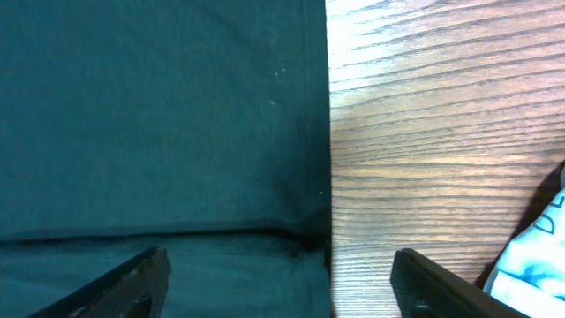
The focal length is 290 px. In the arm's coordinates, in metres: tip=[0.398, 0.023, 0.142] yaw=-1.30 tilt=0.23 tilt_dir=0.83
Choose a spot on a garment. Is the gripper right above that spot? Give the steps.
Garment: at (165, 96)
Going straight down, the gripper lands at: (303, 159)
Error right in the image ≈ -0.120 m
Error up in the image ≈ 0.050 m
Image right, in the arm's axes = (cos(yaw), sin(yaw)) = (cos(-1.30), sin(-1.30)) = (0.267, -0.964)
Image up, in the arm's axes = (-sin(yaw), cos(yaw)) = (0.964, 0.267)
Move = error right * image right + error up * image up = -0.120 * (0.267, -0.964) + 0.050 * (0.964, 0.267) = (0.016, 0.129) m
Goal = tip + move = (0.398, 0.023) + (0.016, 0.129) = (0.414, 0.152) m
Distance to move = sqrt(0.016^2 + 0.129^2) = 0.130 m
Lined up (within 0.02 m)? 0.130 >= 0.02, so no
